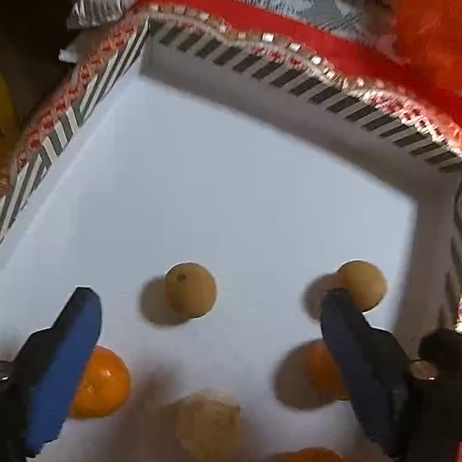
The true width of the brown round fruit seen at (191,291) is 2.3 centimeters.
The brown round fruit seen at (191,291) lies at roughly 16.1 centimeters from the camera.
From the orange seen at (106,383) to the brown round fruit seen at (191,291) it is 5.5 centimeters.
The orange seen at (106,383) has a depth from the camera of 13.6 centimeters.
